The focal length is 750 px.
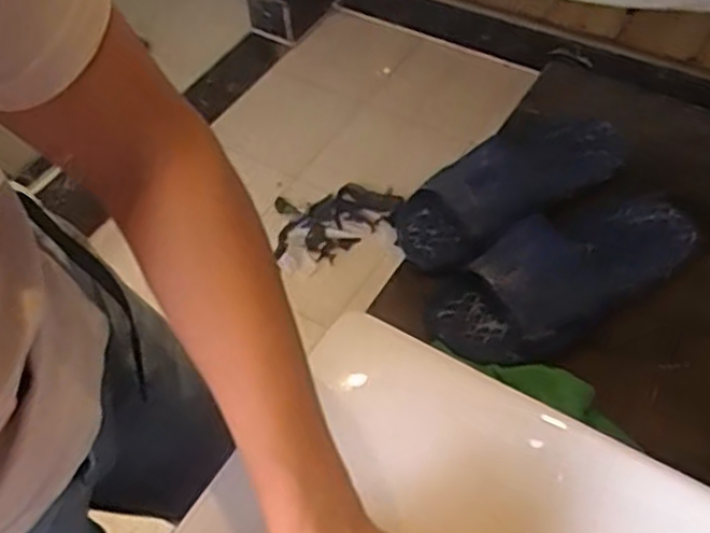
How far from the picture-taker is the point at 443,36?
2.186 meters

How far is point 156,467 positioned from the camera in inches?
26.38

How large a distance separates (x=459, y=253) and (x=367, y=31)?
1583mm

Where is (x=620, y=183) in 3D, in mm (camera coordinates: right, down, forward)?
(269, -84, 763)

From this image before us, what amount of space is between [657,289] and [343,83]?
4.758ft

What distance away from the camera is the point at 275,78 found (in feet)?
6.628

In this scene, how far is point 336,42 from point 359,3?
0.198m

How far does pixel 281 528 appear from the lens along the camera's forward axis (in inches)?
13.92

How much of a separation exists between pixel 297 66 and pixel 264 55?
15.5cm

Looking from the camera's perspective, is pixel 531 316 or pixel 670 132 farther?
pixel 670 132

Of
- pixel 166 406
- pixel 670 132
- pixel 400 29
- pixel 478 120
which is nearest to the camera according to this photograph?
pixel 166 406

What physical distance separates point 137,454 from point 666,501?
401mm

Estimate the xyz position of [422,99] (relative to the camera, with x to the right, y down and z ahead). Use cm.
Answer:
(17.9, -44.4, 199.7)

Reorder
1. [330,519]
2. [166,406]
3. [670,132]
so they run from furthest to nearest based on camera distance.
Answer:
[670,132] > [166,406] > [330,519]

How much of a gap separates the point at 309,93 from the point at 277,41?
25.0cm

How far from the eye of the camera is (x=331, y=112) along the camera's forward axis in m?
1.951

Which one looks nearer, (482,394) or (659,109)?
(482,394)

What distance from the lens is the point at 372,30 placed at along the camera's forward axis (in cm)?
218.3

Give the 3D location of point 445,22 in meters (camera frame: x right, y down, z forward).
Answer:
(0.263, -0.707, 2.168)

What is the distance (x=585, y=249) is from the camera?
71.9 centimetres

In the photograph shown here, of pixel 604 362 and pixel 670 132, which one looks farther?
pixel 670 132

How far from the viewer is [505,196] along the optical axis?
2.343 feet

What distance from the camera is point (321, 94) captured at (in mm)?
1989
